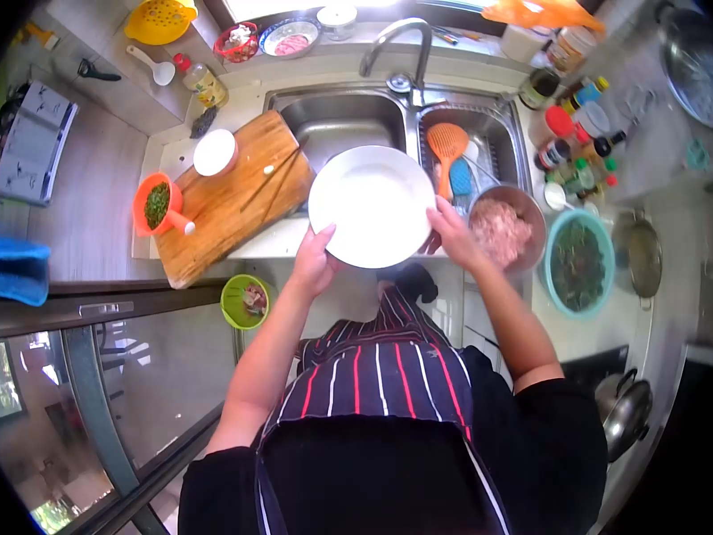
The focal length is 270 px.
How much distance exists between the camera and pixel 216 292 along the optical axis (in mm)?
1237

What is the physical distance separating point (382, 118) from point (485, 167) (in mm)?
373

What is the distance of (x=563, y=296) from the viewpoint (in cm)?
56.0

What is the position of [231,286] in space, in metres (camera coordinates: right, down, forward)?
(-0.627, 0.094, 1.273)

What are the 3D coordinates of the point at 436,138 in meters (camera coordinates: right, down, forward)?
(0.238, -0.385, 0.731)

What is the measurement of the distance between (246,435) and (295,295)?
217mm

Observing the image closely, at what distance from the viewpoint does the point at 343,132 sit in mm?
837

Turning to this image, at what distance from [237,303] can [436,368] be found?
1230mm

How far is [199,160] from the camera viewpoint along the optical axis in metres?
0.602

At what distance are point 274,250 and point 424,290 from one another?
933mm

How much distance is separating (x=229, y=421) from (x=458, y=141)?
86.7 centimetres

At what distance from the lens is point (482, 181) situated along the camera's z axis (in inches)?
30.87

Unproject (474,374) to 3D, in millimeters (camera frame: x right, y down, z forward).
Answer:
(128, 117, 262)

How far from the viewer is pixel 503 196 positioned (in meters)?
0.649

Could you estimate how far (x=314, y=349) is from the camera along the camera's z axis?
23.37 inches

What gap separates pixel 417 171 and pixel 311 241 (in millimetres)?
206

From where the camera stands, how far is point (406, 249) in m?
0.420

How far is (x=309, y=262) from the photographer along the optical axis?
412 mm
